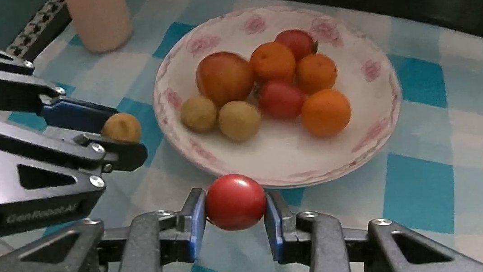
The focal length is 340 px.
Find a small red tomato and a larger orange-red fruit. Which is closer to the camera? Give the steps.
Small red tomato: pixel (236, 201), depth ≈ 12.5 cm
Larger orange-red fruit: pixel (224, 78), depth ≈ 22.5 cm
Comparison: 12.5 < 22.5
Closer: small red tomato
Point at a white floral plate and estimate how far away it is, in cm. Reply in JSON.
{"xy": [374, 147], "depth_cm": 19.2}
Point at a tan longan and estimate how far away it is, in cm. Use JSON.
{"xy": [122, 128], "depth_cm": 17.8}
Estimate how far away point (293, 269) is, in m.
0.180
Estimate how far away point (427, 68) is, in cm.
26.8
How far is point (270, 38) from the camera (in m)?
0.285
